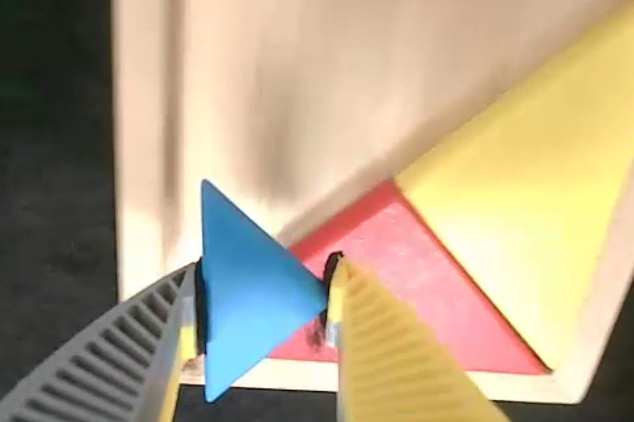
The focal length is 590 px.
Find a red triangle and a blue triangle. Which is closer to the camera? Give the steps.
Red triangle: pixel (412, 282), depth ~ 14.3 cm
Blue triangle: pixel (248, 293), depth ~ 11.4 cm
Depths: 11.4 < 14.3
Closer: blue triangle
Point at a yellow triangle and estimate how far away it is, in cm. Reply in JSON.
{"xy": [536, 185], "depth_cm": 13.3}
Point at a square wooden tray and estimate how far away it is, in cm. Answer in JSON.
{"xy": [275, 82], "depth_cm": 12.6}
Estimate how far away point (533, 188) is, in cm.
13.3
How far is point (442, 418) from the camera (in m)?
0.084
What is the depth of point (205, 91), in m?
0.127
